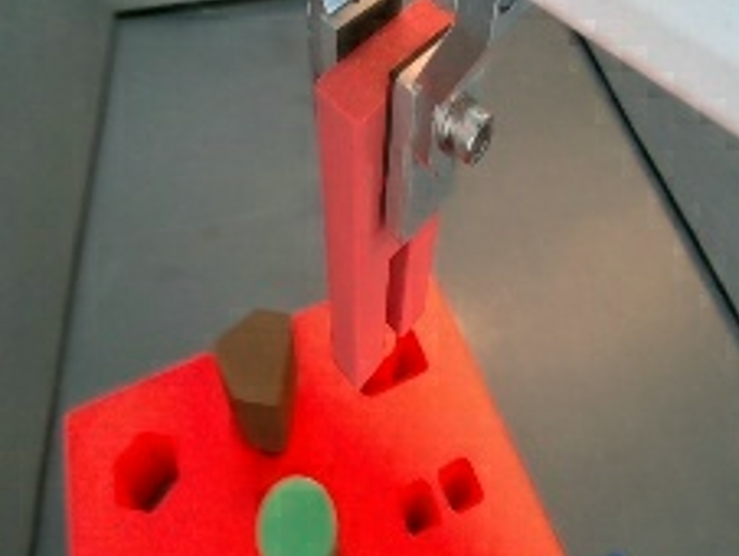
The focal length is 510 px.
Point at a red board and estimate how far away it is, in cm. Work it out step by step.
Position in the image: (446, 534)
Edges: (69, 509), (533, 492)
Apparent size = √((533 − 69)² + (509 − 492)²) = 464 px
Actual size ≈ 24.3 cm
Depth = focal length × actual size ÷ apparent size = 510 × 24.3 ÷ 464 = 26.7 cm
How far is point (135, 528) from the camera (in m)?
0.260
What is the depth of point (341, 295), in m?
0.160
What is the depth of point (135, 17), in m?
0.567
